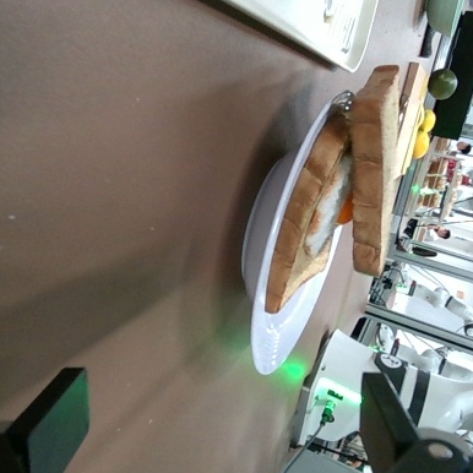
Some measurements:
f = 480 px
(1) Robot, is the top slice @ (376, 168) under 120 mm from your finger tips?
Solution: No.
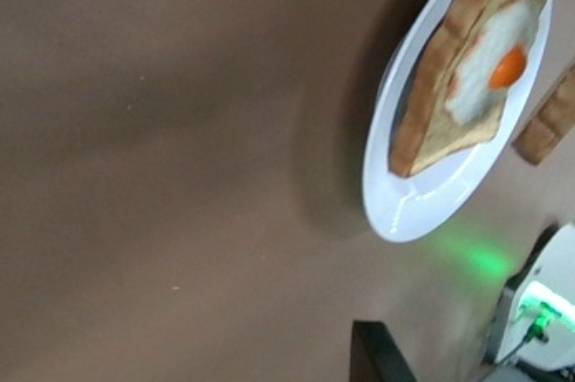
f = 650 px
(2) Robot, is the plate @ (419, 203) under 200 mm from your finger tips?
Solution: No.
